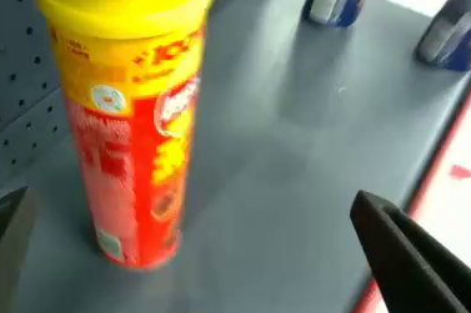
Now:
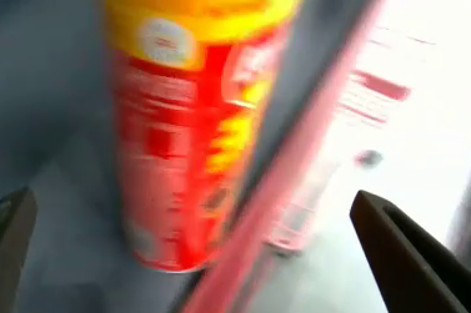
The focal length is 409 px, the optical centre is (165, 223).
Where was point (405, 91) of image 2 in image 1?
[470, 174]
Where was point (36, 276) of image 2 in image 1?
out of view
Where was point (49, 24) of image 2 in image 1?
hidden
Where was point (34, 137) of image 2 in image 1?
hidden
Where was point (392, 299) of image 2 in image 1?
on the gripper
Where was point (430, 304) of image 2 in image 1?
on the gripper
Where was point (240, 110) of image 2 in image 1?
moved
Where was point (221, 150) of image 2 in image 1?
moved
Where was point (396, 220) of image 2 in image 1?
on the gripper
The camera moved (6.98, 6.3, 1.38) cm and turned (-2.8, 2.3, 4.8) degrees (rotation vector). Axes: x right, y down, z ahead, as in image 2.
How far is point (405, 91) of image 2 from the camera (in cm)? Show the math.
In image 1: (470, 174)
Lens distortion: small
Without the rotation = (470, 174) rotated by (2.8, -2.3, -4.8) degrees = (442, 131)
Disparity in y = 131 - 91 = 40 px
Pixels from centre = 131 - 223 = -92 px
Depth = (focal length * move down - pixels from centre * move ahead) / disparity = (409 * 6.3 - (-92) * 1.38) / 40 = (2576.7 - (-126.96)) / 40 = 2703.66 / 40 = 67.6 cm
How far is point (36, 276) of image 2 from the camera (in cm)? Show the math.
In image 1: out of view, so can't triangulate
Depth by eye ≈ 26.1 cm
